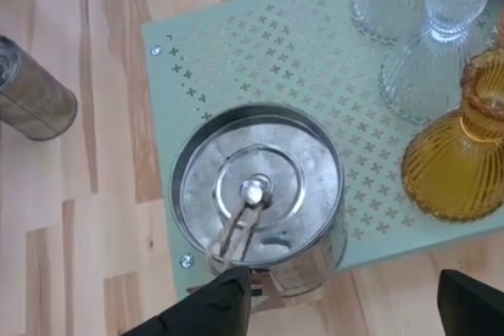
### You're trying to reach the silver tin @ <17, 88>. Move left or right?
left

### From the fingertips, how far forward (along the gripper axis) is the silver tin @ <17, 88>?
about 32.0 cm

